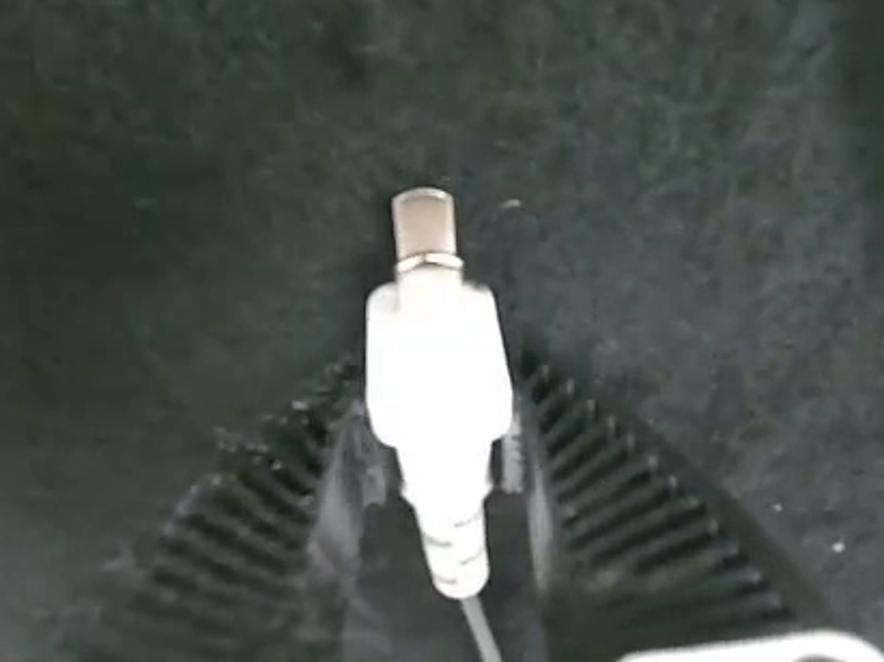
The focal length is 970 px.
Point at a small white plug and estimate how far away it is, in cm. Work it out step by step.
Location: (442, 396)
Edges: (366, 393), (512, 393)
Apparent span = 512 - 366 = 146 px
Real span ≈ 1.7 cm
Depth = focal length · real span / apparent span = 970 · 1.7 / 146 = 11.3 cm
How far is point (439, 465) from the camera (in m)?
0.110
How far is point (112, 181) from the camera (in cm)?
10.9
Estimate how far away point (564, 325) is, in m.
0.116
